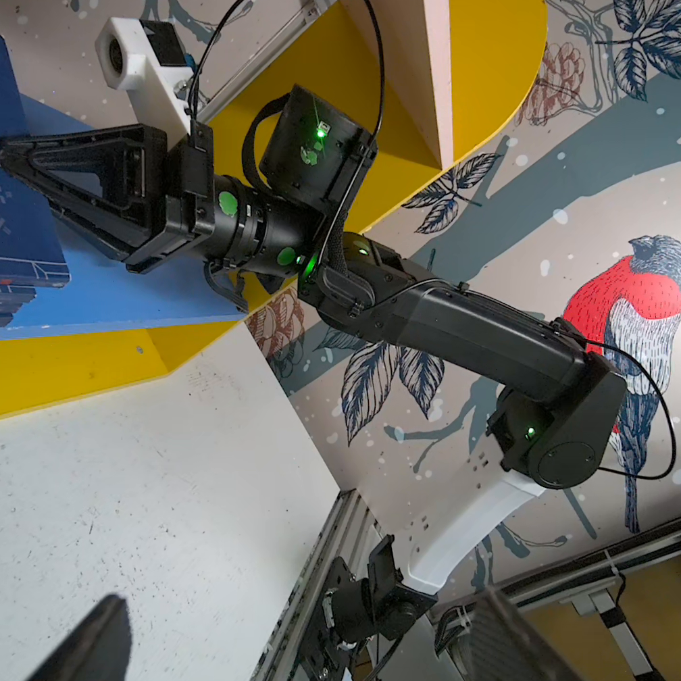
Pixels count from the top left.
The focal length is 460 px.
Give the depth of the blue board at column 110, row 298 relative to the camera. 13.2 inches
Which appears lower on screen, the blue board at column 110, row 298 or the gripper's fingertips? the gripper's fingertips
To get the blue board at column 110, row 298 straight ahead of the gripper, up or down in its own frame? down
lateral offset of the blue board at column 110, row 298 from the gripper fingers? 5.3 inches left
